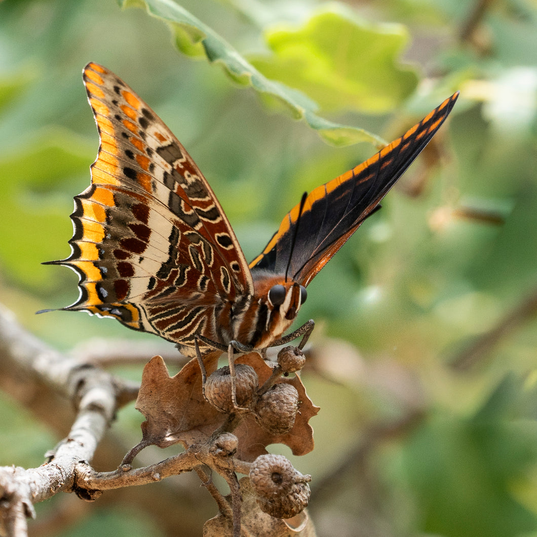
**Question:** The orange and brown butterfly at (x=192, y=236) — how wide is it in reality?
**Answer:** About 61 mm.

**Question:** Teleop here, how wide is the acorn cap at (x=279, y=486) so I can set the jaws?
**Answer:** About 11 mm.

